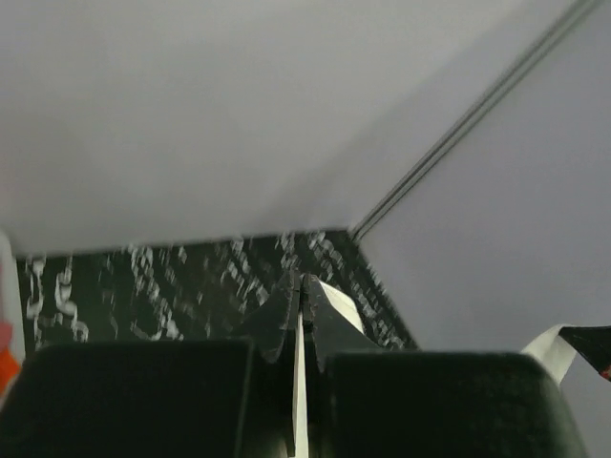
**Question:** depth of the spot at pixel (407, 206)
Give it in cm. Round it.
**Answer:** 99 centimeters, roughly.

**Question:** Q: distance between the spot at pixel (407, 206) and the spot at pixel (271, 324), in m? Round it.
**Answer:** 0.95 meters or so.

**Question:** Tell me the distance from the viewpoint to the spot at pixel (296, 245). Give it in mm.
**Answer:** It's about 905 millimeters away.

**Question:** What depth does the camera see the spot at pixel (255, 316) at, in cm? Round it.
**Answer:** Looks like 10 centimeters.

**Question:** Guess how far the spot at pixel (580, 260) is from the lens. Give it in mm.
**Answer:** Looks like 712 millimeters.

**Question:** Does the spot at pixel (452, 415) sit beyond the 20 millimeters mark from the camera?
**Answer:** yes

